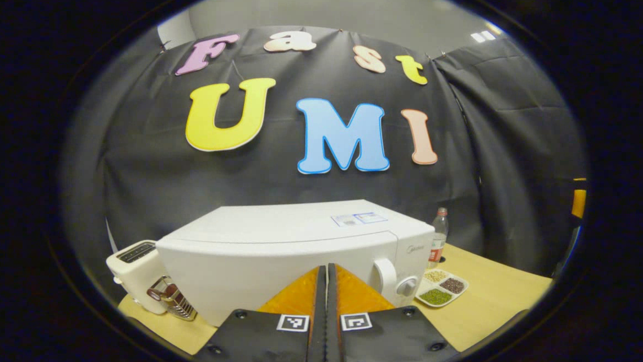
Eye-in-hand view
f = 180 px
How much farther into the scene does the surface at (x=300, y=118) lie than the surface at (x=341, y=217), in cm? The gap is 27.1 centimetres.
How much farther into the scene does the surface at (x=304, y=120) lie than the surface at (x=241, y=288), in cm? The gap is 42.9 centimetres.
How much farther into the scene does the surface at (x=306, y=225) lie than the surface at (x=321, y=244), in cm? The gap is 7.8 centimetres.
